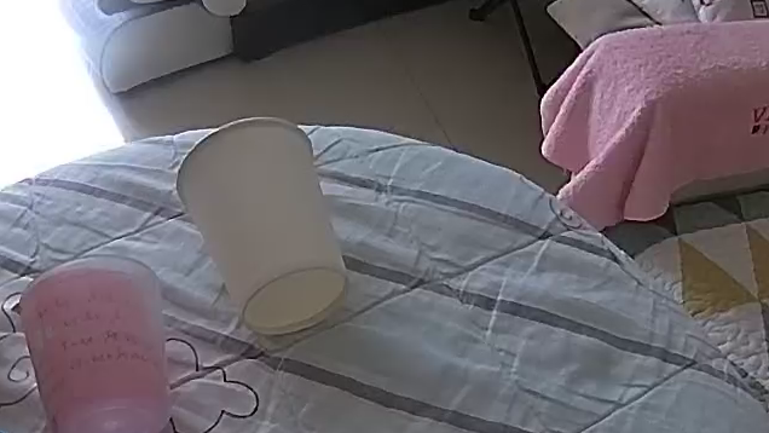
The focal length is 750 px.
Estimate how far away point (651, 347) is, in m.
0.343
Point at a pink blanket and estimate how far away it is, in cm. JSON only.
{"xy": [663, 109], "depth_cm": 74.8}
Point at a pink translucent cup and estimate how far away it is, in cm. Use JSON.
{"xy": [92, 316], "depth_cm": 30.8}
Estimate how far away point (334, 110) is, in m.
1.665
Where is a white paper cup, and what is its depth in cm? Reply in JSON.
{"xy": [247, 180], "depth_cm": 35.6}
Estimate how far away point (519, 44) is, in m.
1.821
